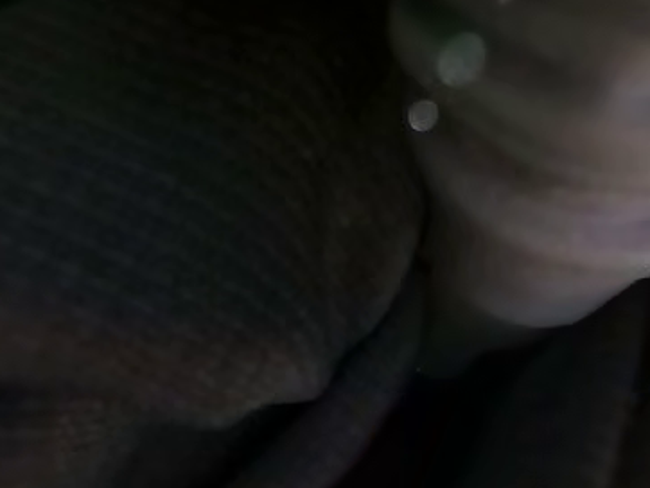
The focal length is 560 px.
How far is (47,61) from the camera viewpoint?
5.9 cm

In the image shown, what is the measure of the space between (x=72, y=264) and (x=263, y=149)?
0.078 feet

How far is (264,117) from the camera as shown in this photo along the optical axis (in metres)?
0.063

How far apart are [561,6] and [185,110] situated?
38 mm

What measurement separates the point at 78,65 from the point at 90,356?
31mm

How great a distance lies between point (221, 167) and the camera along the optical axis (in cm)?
6.1

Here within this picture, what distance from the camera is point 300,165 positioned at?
0.213ft

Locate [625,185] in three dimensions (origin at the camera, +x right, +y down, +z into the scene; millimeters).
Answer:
(33, -6, 64)

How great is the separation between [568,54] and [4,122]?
2.22 inches

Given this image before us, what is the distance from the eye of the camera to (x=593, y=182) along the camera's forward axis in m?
0.063

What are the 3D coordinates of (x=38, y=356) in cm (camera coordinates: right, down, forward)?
(-2.9, 1.1, 5.4)

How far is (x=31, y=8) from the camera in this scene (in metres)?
0.061

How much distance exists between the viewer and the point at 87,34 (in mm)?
61

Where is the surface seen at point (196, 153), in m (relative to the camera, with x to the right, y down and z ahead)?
(-0.014, -0.010, 0.061)

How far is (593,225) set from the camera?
0.067 m

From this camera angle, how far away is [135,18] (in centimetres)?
6.2

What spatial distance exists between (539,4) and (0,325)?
0.060 m
